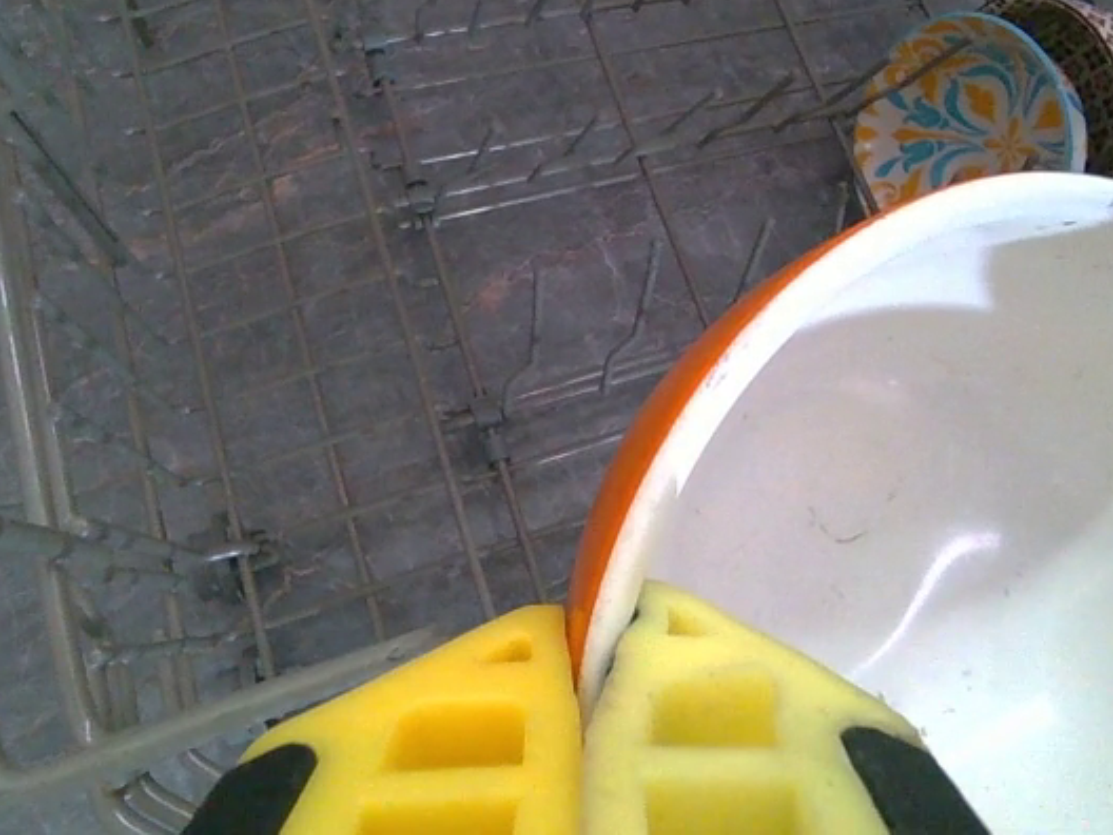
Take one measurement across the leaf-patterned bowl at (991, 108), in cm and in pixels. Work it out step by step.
Physical size ≈ 10.2 cm
Opposite edges: (857, 122), (1070, 82)
Size in pixels = √((1070 - 857)² + (122 - 82)²) = 217 px
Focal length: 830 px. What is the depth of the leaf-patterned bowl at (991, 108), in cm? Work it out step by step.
Depth = focal length · physical size / size in pixels = 830 · 10.2 / 217 = 39.0 cm
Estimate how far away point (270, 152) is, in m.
0.399
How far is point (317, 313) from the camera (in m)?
0.378
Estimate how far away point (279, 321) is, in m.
0.373
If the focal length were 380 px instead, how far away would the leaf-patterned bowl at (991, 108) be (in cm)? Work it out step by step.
Depth = focal length · physical size / size in pixels = 380 · 10.2 / 217 = 17.9 cm
